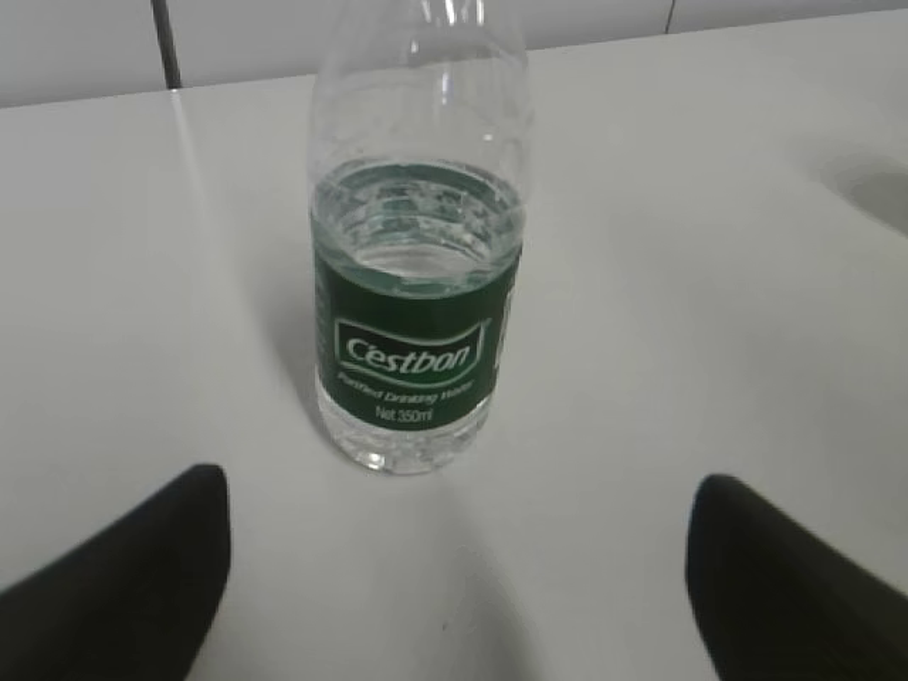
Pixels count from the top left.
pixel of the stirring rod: Can't see any stirring rod
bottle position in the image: <416, 284>
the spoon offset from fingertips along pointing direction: No spoon visible
